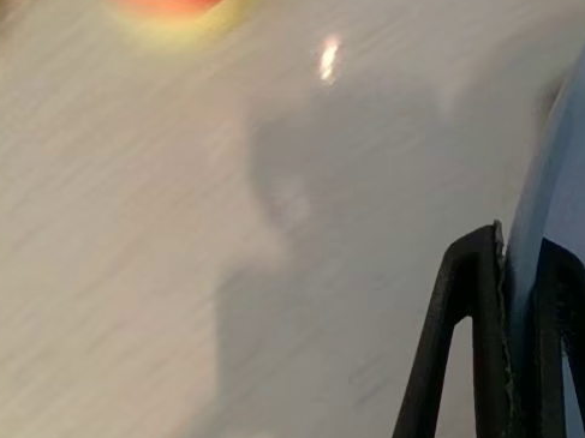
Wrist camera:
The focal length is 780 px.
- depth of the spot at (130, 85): 0.322 metres
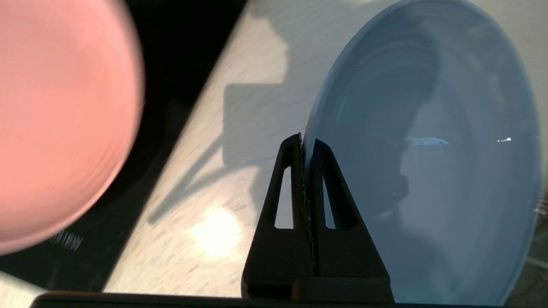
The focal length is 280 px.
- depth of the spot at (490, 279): 0.187 metres
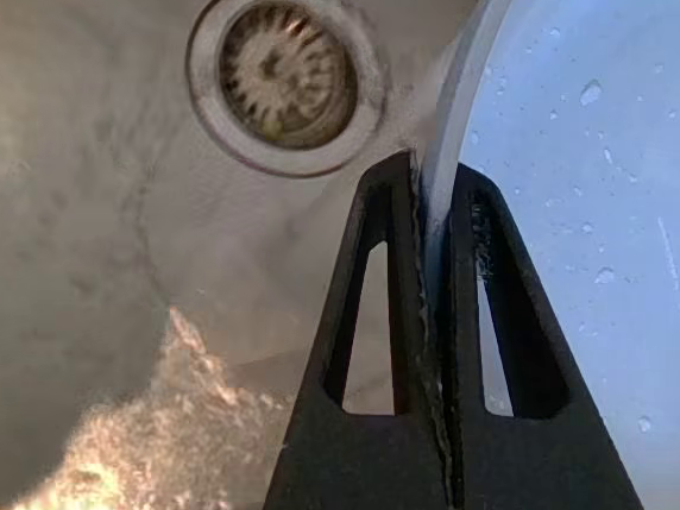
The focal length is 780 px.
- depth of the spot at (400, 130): 0.450 metres
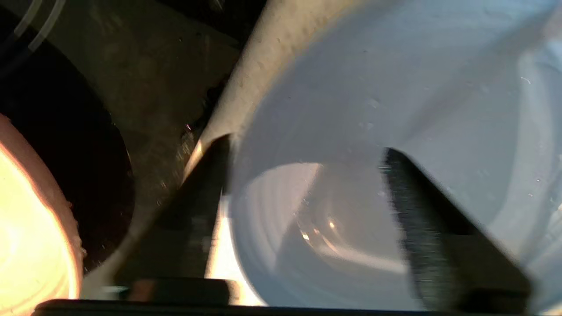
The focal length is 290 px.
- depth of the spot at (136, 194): 0.145 metres
